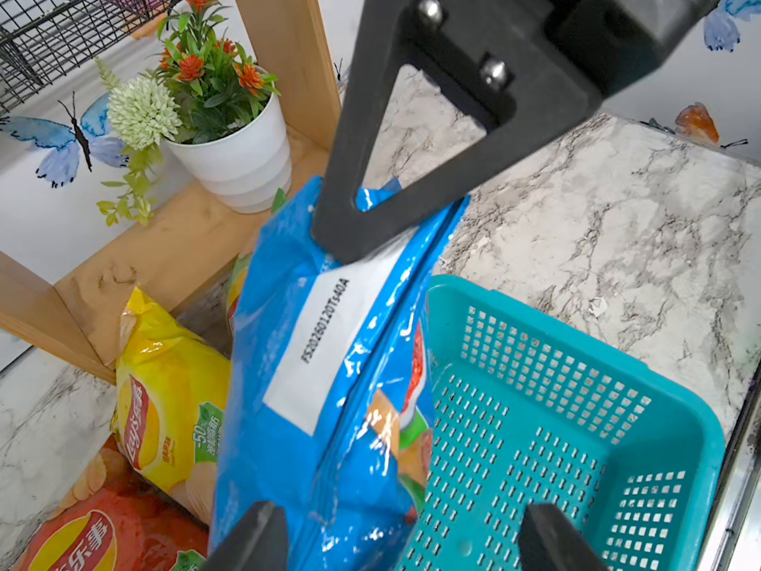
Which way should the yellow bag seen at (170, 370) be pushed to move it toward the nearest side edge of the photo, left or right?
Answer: Left
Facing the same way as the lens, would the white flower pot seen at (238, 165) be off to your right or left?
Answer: Left
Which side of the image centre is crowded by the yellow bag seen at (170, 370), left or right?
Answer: Left
